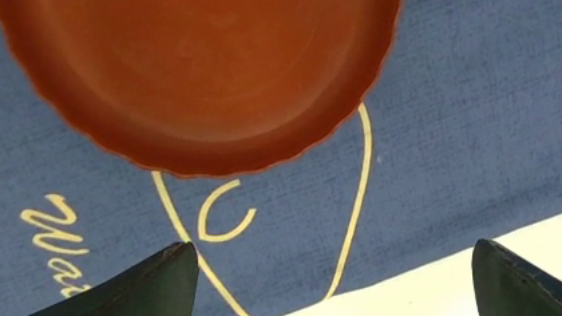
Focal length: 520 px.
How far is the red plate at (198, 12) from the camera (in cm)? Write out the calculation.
Actual span ≈ 17.0 cm
Edge pixels: (0, 20), (395, 20)
Span in the image = 395 − 0 = 395 px
Distance from the camera = focal length × actual span / span in the image = 520 × 17.0 / 395 = 22.4 cm
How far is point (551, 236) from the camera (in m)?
0.327
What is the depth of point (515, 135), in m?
0.297
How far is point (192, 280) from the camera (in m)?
0.145
